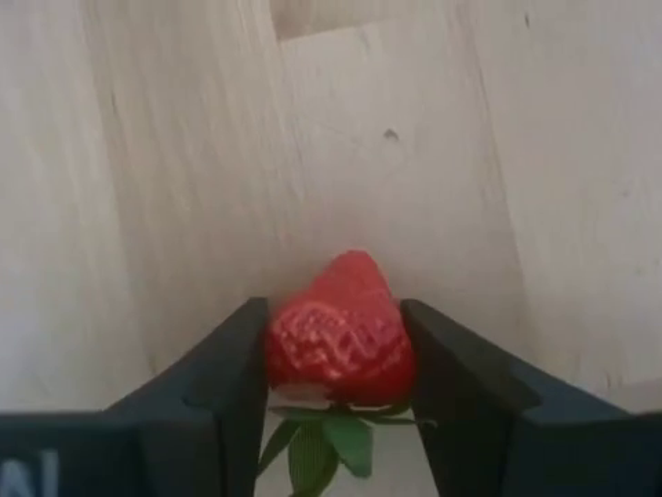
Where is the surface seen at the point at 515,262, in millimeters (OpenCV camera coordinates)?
(41, 3, 104)

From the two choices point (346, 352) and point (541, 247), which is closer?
point (346, 352)

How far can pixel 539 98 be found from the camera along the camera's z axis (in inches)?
4.07

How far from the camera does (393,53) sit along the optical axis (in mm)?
101

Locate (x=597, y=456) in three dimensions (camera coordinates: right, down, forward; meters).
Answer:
(0.027, 0.021, 0.048)

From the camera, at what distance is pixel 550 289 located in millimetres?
105

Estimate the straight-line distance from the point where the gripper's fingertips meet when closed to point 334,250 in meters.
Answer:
0.02

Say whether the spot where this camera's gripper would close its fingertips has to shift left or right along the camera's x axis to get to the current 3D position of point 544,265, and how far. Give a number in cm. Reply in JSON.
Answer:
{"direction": "right", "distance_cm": 4.5}

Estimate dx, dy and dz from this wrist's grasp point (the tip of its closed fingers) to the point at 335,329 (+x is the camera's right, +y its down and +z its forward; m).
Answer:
(-0.002, -0.003, -0.026)

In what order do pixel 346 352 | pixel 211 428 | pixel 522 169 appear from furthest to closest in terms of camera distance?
pixel 522 169, pixel 346 352, pixel 211 428

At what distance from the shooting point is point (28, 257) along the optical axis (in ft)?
0.32

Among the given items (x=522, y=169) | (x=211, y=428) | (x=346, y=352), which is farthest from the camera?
(x=522, y=169)

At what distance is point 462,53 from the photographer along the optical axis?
0.10 meters

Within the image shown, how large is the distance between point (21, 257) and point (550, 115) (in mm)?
125

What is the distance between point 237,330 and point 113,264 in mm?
37

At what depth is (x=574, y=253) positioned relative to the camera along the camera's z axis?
10.5 cm

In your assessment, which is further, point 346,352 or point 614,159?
point 614,159

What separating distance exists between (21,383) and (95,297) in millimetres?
27

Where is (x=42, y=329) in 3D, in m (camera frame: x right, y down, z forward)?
(-0.067, 0.019, 0.098)

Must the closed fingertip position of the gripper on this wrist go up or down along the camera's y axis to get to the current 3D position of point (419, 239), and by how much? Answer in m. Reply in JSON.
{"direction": "up", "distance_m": 0.020}

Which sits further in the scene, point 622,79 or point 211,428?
point 622,79

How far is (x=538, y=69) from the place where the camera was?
0.10 meters

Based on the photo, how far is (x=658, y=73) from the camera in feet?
0.34

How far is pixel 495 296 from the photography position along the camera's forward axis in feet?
0.34

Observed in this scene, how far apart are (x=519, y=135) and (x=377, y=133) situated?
32 millimetres

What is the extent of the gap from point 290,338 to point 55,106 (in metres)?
0.07
